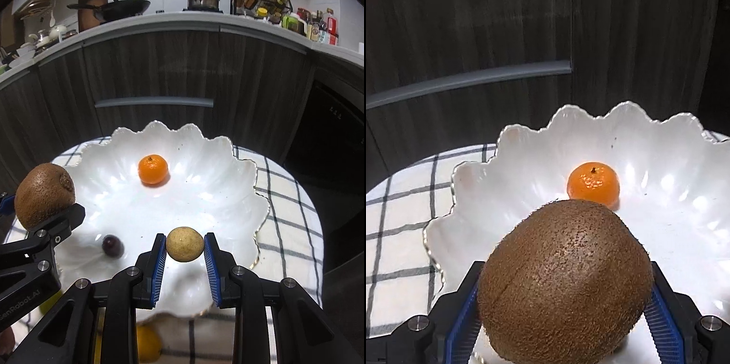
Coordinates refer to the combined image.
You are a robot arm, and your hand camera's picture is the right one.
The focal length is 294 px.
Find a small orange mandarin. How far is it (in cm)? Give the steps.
Pixel: (594, 181)
Edges: (569, 176), (619, 190)
Size in the image = sqrt((619 - 569)**2 + (190 - 176)**2) = 52 px
Actual size ~ 4.8 cm
Distance from the camera = focal length * actual size / size in the image = 294 * 4.8 / 52 = 27.1 cm
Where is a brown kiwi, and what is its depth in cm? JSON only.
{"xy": [565, 287], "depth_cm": 7.7}
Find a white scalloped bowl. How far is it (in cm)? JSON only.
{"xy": [701, 173], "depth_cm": 26.6}
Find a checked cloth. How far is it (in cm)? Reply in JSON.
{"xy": [377, 249], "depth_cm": 24.6}
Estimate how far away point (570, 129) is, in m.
0.285
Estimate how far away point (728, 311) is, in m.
0.190
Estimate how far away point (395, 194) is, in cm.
30.2
